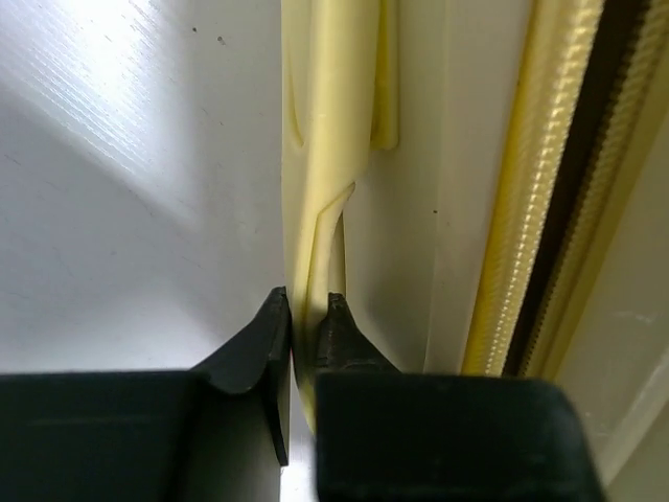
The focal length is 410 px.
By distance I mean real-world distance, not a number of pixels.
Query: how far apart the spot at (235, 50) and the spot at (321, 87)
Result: 61 millimetres
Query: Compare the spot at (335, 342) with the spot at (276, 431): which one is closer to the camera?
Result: the spot at (276, 431)
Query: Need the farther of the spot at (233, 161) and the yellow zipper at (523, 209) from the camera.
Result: the spot at (233, 161)
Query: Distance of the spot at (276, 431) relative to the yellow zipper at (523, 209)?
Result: 65 millimetres
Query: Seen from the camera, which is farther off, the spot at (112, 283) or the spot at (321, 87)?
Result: the spot at (112, 283)
